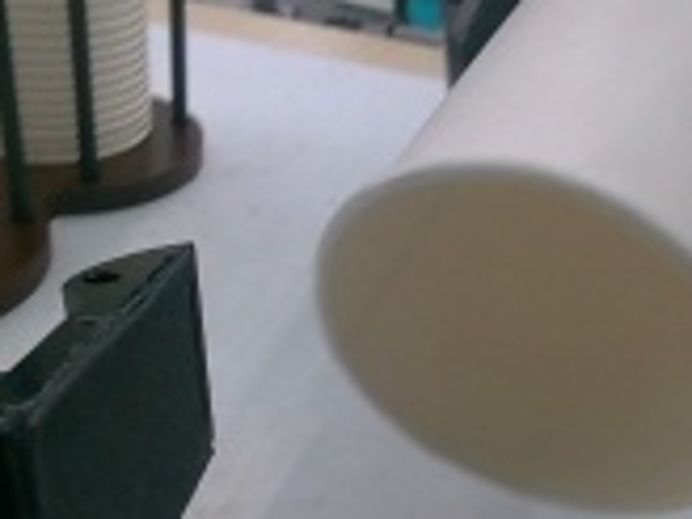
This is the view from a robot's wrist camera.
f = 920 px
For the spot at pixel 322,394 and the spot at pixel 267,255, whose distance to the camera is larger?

spot at pixel 267,255

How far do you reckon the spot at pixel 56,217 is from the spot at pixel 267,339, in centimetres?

10.7

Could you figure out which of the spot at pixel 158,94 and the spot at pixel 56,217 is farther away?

spot at pixel 158,94

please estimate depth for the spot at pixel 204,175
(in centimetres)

40.1

